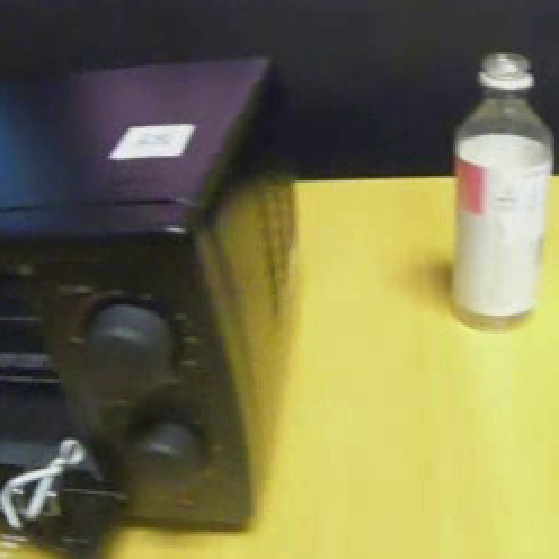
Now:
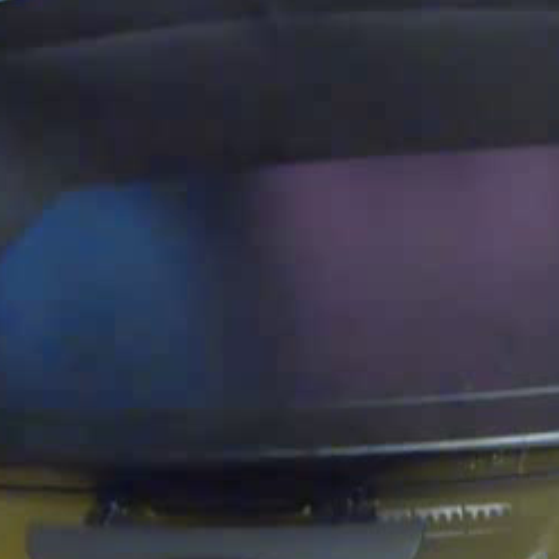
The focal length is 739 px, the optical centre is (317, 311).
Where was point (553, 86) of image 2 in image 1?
[354, 32]
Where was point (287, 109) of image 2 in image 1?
[101, 53]
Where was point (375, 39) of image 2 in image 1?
out of view
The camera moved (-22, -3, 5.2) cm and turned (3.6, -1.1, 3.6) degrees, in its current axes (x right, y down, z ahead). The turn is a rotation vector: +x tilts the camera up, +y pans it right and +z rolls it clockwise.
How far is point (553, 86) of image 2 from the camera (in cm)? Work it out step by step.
Match in image 1: (354, 32)
Lens distortion: too large to triangulate
Depth ≈ 73.6 cm
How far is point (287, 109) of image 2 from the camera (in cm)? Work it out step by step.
Match in image 1: (101, 53)
Lens distortion: too large to triangulate
Depth ≈ 74.6 cm
